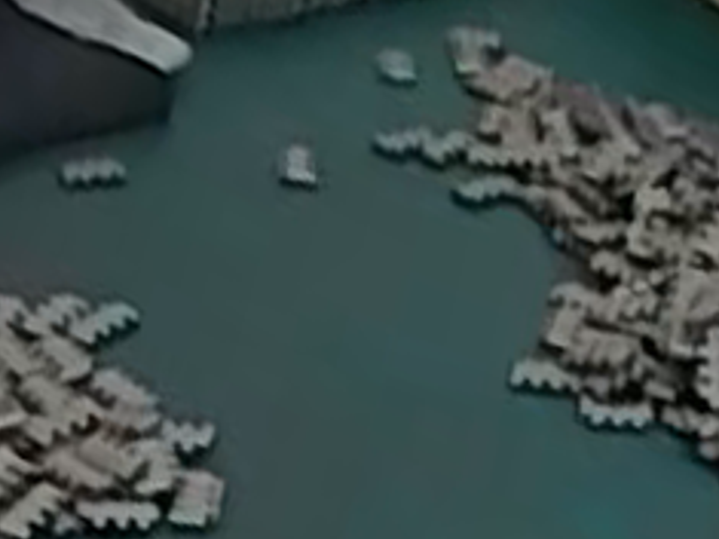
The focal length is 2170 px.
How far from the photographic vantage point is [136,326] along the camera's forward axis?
637 millimetres

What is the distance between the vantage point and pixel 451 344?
653mm

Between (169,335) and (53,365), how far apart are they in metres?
0.04

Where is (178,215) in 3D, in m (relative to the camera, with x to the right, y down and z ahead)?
(-0.060, -0.018, 0.728)

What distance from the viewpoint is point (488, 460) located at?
60.2cm

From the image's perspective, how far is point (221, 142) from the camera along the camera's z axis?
2.511 ft

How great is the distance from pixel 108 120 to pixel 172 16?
0.246 ft

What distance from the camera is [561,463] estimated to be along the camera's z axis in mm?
600

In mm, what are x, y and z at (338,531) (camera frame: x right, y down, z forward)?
(-6, 69, 576)

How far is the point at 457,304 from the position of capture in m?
0.68

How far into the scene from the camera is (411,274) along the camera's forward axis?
27.57 inches

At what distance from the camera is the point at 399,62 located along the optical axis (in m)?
0.81

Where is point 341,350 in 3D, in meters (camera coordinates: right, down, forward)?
(-0.006, 0.025, 0.659)

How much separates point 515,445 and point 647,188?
0.413 ft

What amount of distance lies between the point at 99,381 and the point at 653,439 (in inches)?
6.12

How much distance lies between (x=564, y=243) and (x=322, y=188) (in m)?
0.09

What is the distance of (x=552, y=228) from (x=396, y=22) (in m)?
0.17

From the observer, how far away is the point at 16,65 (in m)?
0.78
